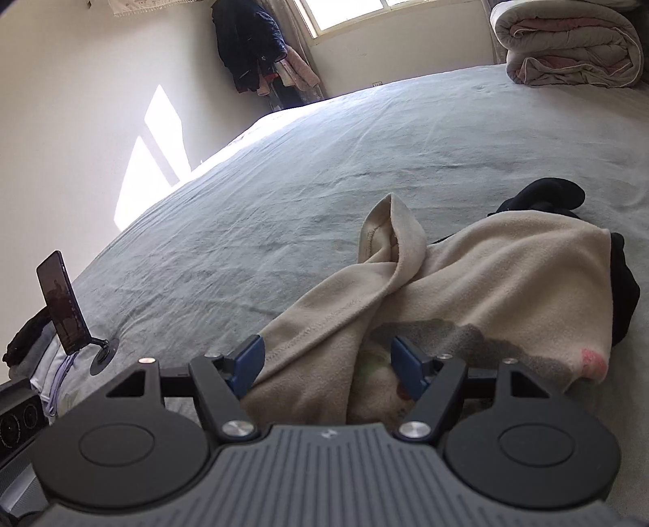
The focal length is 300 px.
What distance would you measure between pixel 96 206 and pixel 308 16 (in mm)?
2265

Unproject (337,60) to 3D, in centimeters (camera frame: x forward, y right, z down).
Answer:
(212.1, 9.4, -177.1)

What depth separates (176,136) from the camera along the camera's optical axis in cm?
181.0

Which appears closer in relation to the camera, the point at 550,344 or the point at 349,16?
the point at 550,344

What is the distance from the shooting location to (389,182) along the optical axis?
0.435 m

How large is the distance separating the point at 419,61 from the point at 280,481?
2581 mm

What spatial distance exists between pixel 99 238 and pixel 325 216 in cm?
162.5

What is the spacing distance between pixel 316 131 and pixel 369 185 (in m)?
0.571

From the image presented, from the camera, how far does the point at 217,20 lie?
1792mm

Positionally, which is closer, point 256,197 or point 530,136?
point 530,136

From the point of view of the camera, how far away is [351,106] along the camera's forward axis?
1065 mm

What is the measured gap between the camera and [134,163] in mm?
1548

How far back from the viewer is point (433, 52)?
1769mm

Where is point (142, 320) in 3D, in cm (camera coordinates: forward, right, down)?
(42.4, -30.2, 8.4)

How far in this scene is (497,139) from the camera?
413 millimetres

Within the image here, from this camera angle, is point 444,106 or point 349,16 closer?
point 444,106

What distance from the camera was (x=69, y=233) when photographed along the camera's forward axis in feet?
3.956
